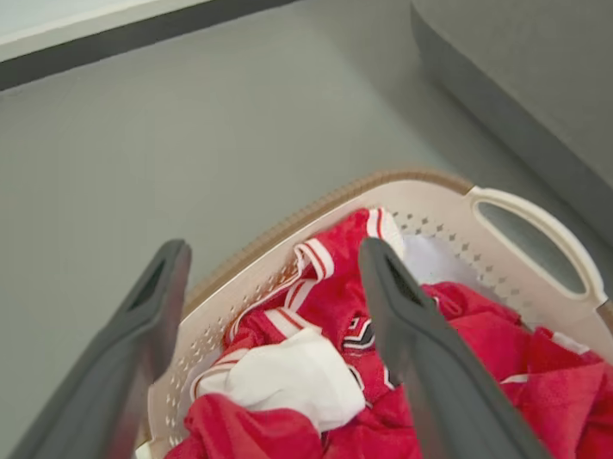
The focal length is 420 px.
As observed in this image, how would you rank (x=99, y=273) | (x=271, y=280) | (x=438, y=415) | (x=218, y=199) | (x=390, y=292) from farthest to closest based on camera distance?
(x=218, y=199), (x=99, y=273), (x=271, y=280), (x=390, y=292), (x=438, y=415)

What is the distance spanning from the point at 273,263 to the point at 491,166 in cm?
35.6

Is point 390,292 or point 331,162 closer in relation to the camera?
point 390,292

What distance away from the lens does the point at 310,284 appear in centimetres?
32.8

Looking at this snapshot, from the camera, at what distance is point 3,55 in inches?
18.30

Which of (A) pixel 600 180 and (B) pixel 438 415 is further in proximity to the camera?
(A) pixel 600 180

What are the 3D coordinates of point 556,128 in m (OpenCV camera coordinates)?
(0.243, -0.099, 0.424)

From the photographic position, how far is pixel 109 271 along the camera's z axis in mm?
413

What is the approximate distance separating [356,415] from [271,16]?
0.588m

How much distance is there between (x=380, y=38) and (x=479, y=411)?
0.671 metres

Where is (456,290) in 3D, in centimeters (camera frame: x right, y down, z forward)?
(11.9, 4.9, 34.6)

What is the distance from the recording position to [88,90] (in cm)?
52.5

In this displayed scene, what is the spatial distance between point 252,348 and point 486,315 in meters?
0.172

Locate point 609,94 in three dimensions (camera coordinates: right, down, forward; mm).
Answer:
(256, -115, 368)

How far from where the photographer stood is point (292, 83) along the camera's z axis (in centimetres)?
57.6

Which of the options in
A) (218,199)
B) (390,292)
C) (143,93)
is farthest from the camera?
(143,93)

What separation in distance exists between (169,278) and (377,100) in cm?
54.0

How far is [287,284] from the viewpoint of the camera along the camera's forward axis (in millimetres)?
319

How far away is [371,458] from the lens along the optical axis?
26.1 centimetres

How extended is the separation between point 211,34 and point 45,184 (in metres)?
0.327

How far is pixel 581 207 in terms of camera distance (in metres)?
0.464

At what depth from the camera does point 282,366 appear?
269 millimetres

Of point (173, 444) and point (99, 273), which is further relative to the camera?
point (99, 273)
